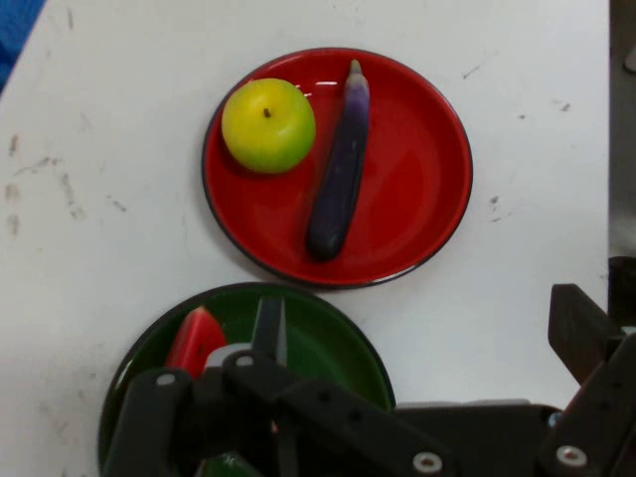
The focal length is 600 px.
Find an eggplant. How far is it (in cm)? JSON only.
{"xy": [340, 169], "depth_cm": 50.9}
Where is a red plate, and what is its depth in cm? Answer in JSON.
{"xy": [417, 199], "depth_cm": 53.8}
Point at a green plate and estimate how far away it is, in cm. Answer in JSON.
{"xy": [328, 339], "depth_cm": 47.0}
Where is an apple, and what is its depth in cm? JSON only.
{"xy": [266, 125], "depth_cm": 50.4}
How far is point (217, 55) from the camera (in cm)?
59.8
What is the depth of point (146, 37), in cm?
60.3
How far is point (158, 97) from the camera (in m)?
0.575
